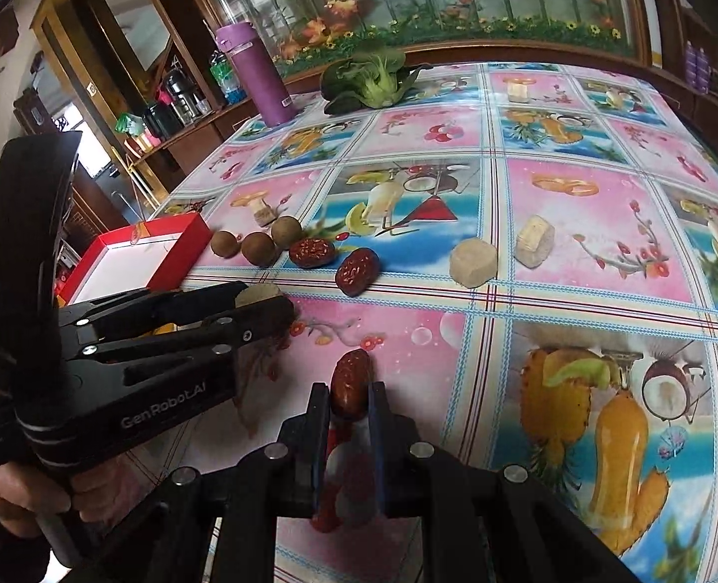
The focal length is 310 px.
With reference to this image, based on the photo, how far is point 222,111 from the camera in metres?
1.221

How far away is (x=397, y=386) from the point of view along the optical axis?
0.129 meters

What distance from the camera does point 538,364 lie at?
11.4 centimetres

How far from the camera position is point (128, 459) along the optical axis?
13.7cm

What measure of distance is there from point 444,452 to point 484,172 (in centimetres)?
20.5

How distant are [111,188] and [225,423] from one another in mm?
4431

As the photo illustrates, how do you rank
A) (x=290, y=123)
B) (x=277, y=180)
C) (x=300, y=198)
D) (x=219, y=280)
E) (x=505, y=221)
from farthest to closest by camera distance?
(x=290, y=123)
(x=277, y=180)
(x=300, y=198)
(x=219, y=280)
(x=505, y=221)

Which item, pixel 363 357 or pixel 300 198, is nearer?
pixel 363 357

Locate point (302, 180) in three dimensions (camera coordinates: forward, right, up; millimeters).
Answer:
(282, -54, 108)

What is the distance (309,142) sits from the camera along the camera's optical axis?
35.6 cm

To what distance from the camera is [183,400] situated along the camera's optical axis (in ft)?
0.264

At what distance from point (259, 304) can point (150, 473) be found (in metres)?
0.127

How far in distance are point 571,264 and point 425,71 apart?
467 mm

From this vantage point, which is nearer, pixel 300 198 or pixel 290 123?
pixel 300 198

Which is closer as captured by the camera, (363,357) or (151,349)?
(151,349)

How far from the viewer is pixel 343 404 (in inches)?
4.65

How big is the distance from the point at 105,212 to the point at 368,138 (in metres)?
3.788

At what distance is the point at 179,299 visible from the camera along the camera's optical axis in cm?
15.2

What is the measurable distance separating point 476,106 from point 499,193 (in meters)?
0.194

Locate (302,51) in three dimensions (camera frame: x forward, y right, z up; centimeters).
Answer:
(104.4, -23.5, 108.2)

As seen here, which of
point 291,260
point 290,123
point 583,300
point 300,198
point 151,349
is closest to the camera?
point 151,349

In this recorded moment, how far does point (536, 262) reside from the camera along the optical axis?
0.460 feet

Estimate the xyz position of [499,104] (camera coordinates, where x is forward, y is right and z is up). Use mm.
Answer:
(295, 171, 230)
